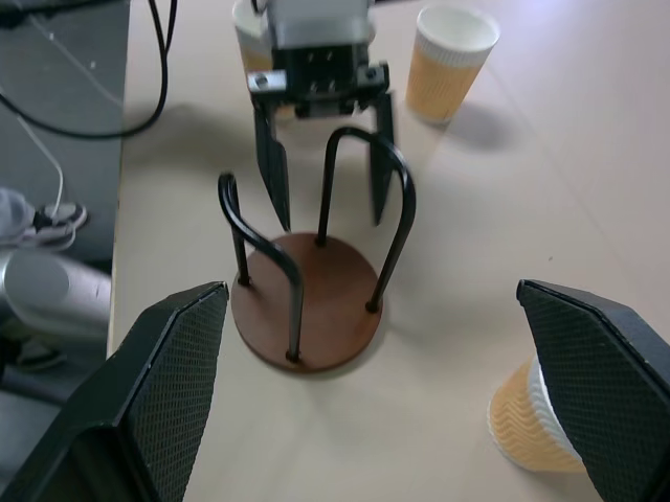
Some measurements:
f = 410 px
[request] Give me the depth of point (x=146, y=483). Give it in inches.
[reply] 2.4 in.
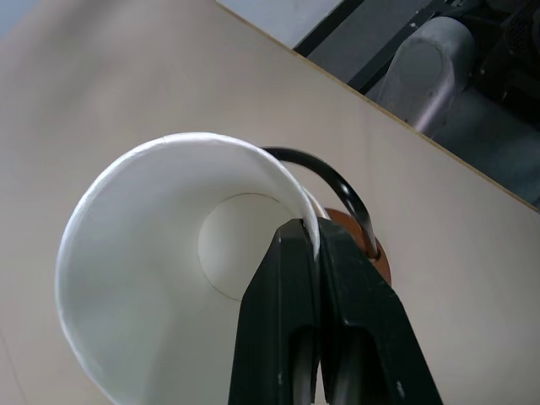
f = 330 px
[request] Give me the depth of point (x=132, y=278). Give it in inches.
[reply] 4.2 in.
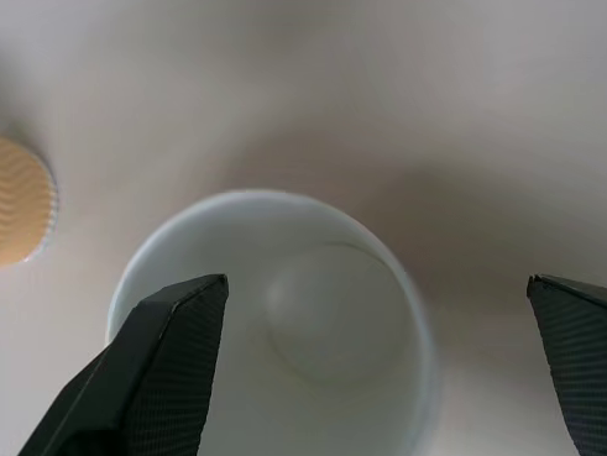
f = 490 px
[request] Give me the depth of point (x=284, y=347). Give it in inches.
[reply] 7.2 in.
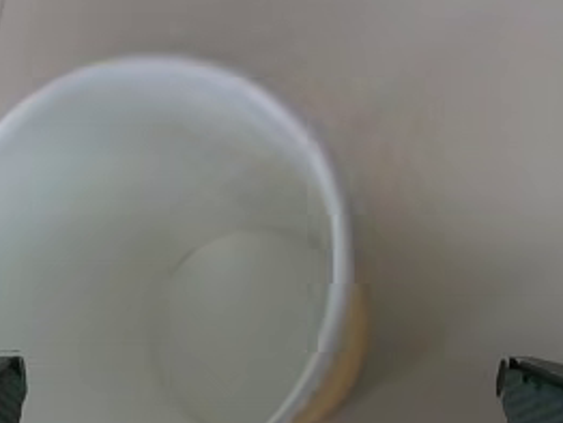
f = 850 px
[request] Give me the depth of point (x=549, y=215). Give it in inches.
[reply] 8.2 in.
